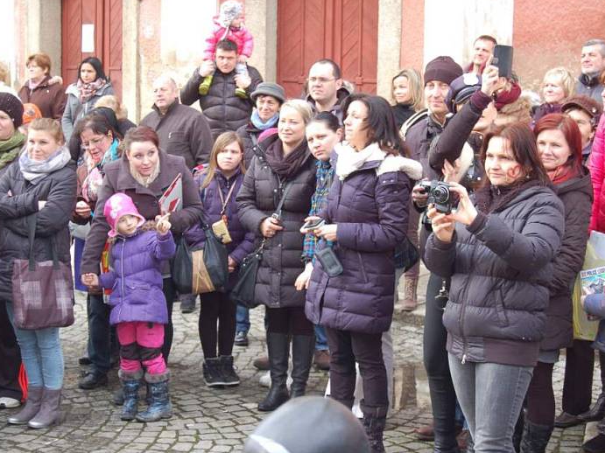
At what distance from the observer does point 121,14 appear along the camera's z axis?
1499cm

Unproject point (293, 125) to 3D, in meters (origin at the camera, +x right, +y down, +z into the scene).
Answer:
(-0.05, -0.62, 6.79)

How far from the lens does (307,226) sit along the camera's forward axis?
19.9 feet

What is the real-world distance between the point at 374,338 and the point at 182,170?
6.23ft

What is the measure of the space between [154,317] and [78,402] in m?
0.95

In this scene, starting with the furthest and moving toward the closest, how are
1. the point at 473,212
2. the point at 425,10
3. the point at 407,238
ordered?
the point at 425,10 > the point at 407,238 > the point at 473,212

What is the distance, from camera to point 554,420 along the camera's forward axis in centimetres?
594

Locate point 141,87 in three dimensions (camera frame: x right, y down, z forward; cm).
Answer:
(-203, -176, 1400)

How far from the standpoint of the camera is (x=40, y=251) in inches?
261

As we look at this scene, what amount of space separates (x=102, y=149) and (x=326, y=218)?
2.19 m

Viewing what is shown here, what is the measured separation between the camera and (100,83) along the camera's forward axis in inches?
422

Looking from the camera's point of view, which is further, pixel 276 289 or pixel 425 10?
pixel 425 10

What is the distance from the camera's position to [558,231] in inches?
188

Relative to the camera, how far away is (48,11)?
52.9 feet

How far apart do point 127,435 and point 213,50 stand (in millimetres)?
4118

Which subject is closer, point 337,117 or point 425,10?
point 337,117

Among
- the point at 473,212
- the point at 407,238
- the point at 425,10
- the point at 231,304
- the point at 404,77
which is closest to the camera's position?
the point at 473,212

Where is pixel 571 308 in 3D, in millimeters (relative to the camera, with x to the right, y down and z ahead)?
(1360, 414, 5627)

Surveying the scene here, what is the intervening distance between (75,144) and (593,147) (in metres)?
3.86

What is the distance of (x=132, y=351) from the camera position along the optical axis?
671 centimetres

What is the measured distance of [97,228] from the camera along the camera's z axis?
686 centimetres

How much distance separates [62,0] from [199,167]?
9242mm

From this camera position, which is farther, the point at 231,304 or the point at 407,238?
the point at 231,304
